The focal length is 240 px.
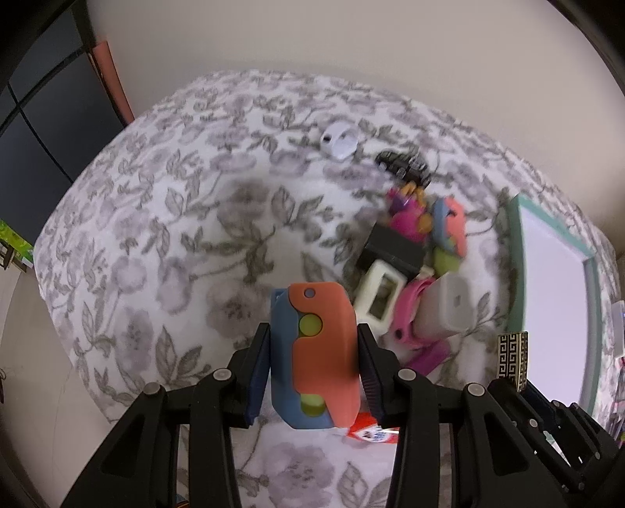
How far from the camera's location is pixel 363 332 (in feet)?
0.341

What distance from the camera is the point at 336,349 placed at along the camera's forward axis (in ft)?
0.322

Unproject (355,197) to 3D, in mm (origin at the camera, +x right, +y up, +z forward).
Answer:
(48, 78, 253)

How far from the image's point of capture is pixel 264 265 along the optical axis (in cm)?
22.1

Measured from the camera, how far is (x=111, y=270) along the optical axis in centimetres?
22.4

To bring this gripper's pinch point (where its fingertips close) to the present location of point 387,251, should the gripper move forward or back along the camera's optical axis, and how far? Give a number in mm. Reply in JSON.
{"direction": "forward", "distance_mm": 51}

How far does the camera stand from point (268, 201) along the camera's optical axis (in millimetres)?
253

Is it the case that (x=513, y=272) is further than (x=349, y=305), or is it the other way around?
(x=513, y=272)

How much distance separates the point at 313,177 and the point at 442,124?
11.01 inches

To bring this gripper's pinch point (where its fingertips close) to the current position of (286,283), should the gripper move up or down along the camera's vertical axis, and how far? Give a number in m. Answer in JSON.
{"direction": "up", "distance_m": 0.021}

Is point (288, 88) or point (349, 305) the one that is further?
point (288, 88)

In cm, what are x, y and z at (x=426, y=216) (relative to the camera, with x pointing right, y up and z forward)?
(10.5, 4.8, 19.8)

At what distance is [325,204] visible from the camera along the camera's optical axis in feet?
0.819

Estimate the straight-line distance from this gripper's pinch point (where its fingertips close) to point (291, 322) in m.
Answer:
0.028

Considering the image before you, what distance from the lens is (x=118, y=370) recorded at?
175mm

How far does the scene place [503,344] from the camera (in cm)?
11.7

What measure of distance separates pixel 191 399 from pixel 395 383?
0.232ft

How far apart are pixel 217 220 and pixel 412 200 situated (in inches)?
8.19

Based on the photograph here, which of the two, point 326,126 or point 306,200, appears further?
point 326,126

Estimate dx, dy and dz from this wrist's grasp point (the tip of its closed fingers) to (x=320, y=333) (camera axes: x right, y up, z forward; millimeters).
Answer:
(4, 7, -29)

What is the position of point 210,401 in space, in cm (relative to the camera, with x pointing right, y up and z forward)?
(-3.1, -4.1, 6.1)

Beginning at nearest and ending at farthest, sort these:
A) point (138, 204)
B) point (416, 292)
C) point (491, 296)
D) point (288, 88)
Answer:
point (416, 292), point (491, 296), point (138, 204), point (288, 88)

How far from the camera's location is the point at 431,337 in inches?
6.20

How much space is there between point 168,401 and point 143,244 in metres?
0.244

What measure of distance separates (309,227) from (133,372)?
23.9cm

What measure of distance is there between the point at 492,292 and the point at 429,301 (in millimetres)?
116

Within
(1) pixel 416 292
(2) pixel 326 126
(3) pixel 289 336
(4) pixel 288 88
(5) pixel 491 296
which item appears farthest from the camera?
(4) pixel 288 88
